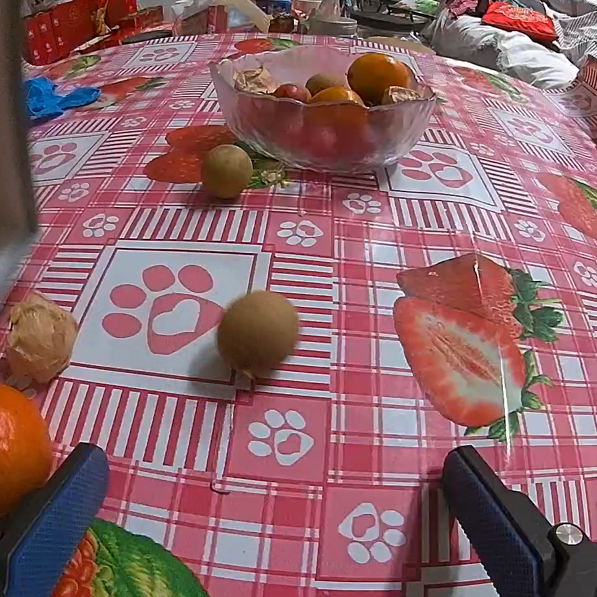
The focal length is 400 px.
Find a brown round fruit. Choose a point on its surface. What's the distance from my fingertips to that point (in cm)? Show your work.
Where the fingertips would meet: pixel (273, 437), depth ~ 13.1 cm
Brown round fruit: pixel (257, 335), depth ~ 11.6 cm
Forward = object depth - fingertip depth = 11.6 - 13.1 = -1.5 cm
Right of the fingertips ~ -0.5 cm
Down from the fingertips ~ -3.4 cm
Distance = sqrt(forward**2 + right**2 + down**2) = sqrt((-1.5)**2 + (-0.5)**2 + (-3.4)**2) = 3.7 cm
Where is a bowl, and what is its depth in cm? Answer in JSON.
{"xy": [315, 136], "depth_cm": 17.6}
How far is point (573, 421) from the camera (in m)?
0.118
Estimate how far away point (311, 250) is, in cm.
16.7
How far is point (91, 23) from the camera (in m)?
1.620
